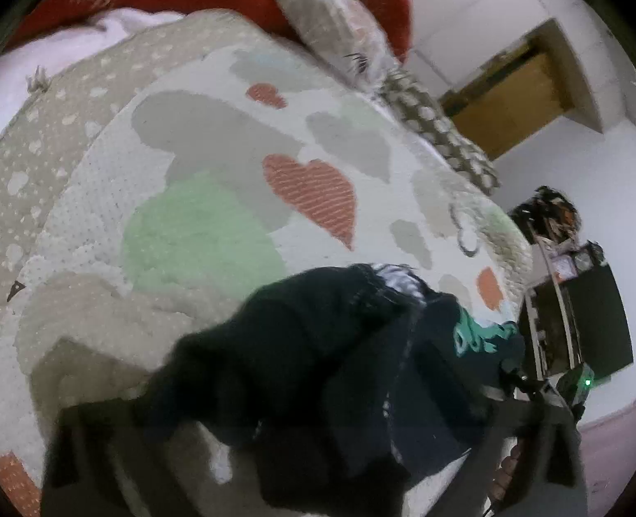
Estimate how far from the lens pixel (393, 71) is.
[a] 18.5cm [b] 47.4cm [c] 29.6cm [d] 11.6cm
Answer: b
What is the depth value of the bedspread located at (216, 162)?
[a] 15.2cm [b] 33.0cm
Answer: a
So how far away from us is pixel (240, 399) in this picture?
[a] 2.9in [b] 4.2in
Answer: a
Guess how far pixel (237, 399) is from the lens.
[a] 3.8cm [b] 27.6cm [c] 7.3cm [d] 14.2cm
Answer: c
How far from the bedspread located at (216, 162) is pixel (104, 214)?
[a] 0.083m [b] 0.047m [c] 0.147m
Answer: a
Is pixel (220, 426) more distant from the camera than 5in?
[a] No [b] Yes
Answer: a
